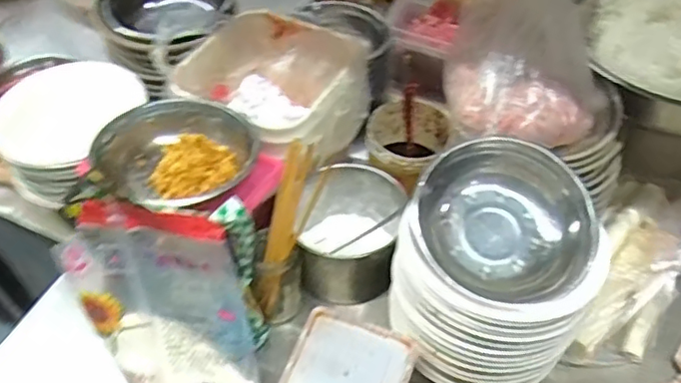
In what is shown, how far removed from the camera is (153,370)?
59.9 centimetres

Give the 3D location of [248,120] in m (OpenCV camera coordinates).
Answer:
(-0.112, -0.087, 0.731)

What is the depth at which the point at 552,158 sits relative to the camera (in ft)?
2.026

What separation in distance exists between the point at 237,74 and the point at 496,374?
47.2cm

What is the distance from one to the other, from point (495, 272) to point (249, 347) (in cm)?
26.0

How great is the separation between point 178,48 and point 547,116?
44.8 cm

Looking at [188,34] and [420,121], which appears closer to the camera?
[188,34]

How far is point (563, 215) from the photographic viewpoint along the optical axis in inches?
24.17

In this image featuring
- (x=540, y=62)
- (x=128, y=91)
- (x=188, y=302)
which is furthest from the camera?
(x=128, y=91)

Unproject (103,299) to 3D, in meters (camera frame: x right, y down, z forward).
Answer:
(-0.225, 0.103, 0.570)

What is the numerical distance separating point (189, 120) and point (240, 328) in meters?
0.284

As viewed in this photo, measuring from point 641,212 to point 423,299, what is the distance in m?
0.355

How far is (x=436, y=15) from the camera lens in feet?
3.370

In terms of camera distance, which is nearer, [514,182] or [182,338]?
[182,338]

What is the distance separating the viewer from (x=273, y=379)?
0.679 metres

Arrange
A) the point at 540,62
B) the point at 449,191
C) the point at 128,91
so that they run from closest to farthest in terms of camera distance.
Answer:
the point at 449,191
the point at 540,62
the point at 128,91

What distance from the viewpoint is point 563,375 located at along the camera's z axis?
718 millimetres

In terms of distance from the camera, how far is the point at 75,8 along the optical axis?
1156 millimetres

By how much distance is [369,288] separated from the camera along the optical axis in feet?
2.465

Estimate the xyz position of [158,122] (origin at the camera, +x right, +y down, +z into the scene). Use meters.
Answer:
(-0.218, -0.083, 0.718)

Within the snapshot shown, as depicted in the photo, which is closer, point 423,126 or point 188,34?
point 188,34

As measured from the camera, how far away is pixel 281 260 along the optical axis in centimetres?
70.7

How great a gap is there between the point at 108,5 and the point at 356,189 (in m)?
0.426
